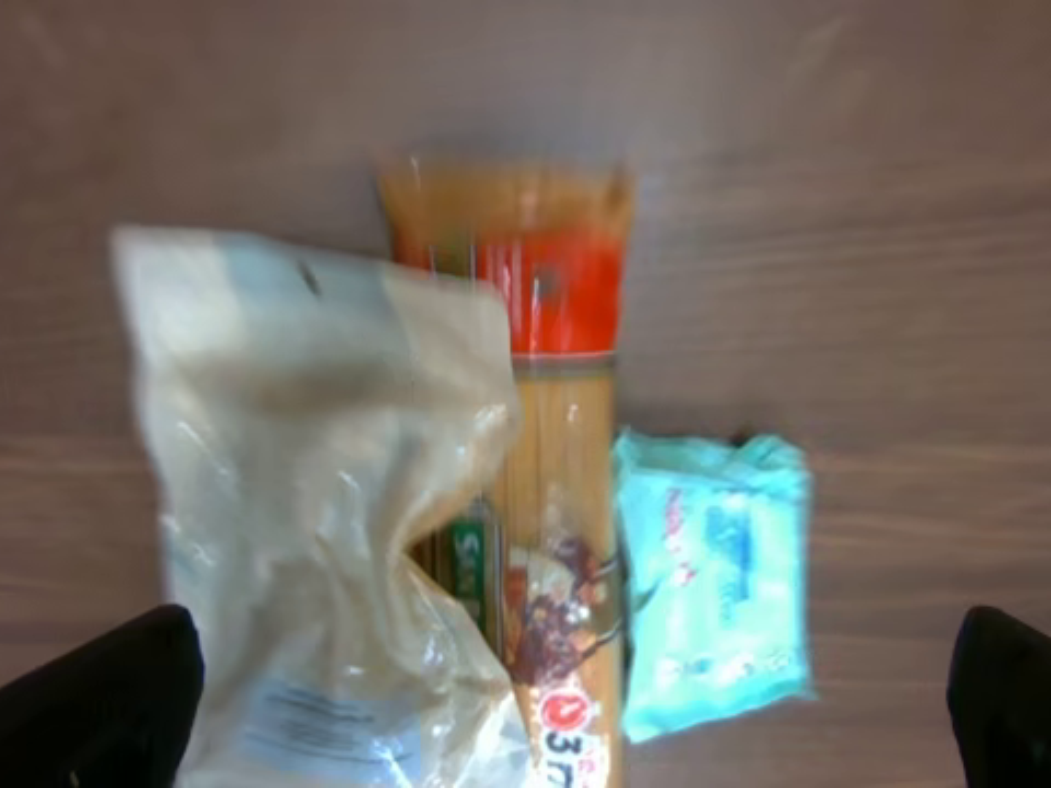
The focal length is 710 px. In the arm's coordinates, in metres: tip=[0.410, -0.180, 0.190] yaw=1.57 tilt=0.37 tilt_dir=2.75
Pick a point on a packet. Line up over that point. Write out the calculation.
Packet: at (714, 495)
Where the gripper would land: (498, 451)
Error right in the image ≈ 0.089 m
Error up in the image ≈ -0.027 m
Image right, in the arm's axes = (cos(yaw), sin(yaw)) = (cos(1.57), sin(1.57)) = (0.001, 1.000)
Image up, in the arm's axes = (-sin(yaw), cos(yaw)) = (-1.000, 0.001)
Move = error right · image right + error up · image up = 0.089 · (0.001, 1.000) + (-0.027) · (-1.000, 0.001) = (0.027, 0.089) m
New position = tip + move = (0.410, -0.180) + (0.027, 0.089) = (0.437, -0.091) m
Distance to move = √(0.027² + 0.089²) = 0.093 m
Already lined up (within 0.02 m)? 0.093 ≥ 0.02, so no
